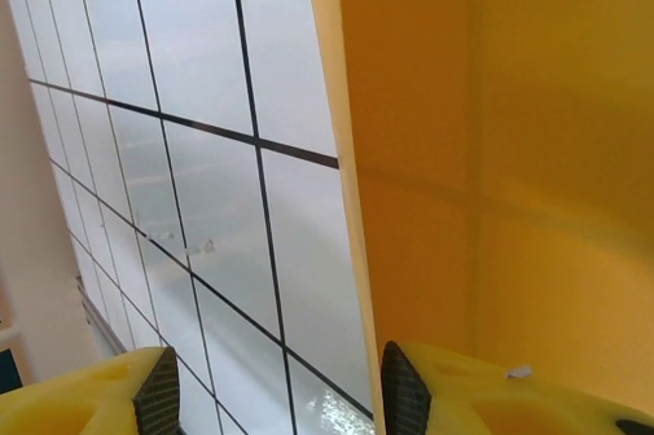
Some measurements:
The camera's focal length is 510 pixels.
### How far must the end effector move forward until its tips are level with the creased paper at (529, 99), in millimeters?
37 mm

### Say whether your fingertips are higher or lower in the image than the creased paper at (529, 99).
lower

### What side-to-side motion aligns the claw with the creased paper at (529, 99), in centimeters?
5.3 cm right

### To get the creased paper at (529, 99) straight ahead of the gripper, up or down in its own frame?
up

